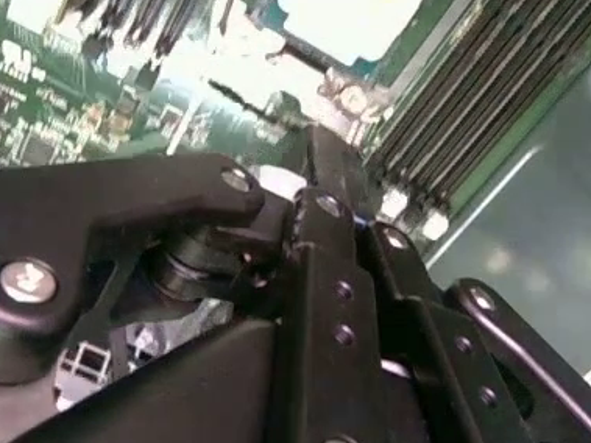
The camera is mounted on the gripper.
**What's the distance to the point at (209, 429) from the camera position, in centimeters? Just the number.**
6.8

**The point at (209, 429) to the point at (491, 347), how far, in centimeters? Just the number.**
6.2

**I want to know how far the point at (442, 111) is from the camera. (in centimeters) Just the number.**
23.9

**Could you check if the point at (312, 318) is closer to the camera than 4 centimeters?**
no

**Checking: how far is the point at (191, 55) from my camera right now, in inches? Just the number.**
9.0

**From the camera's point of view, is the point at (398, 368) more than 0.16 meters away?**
no

